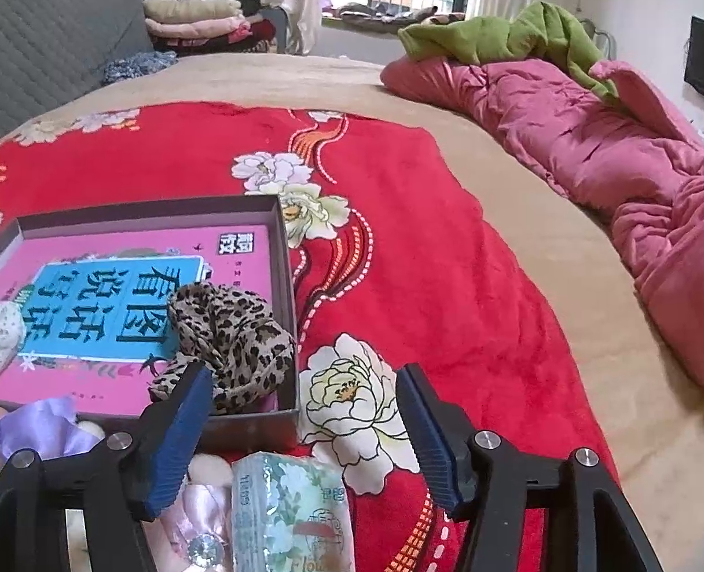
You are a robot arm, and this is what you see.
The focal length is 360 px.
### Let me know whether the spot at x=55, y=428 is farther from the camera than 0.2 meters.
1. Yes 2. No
2

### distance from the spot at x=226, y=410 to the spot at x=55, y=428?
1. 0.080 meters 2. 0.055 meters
1

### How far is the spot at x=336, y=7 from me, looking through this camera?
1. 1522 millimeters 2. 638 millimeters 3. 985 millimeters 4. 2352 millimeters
4

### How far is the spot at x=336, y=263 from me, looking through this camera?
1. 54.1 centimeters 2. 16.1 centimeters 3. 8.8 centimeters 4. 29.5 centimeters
4

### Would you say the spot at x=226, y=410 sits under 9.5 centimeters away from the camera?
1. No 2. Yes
1

